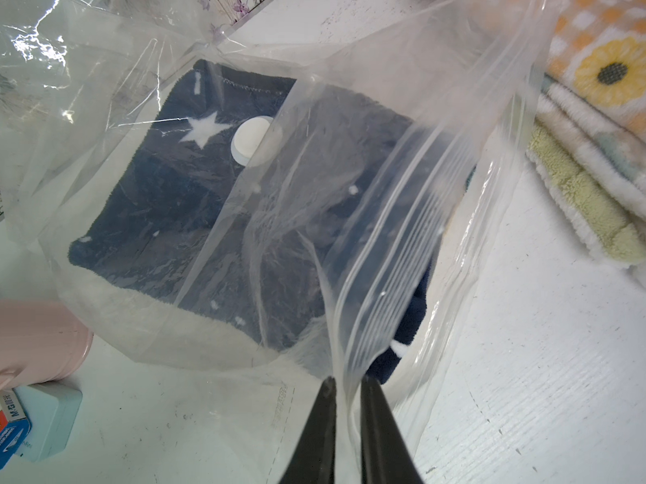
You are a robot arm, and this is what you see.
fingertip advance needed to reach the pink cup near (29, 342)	0.146 m
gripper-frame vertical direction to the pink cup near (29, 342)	down
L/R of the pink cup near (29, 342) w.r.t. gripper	left
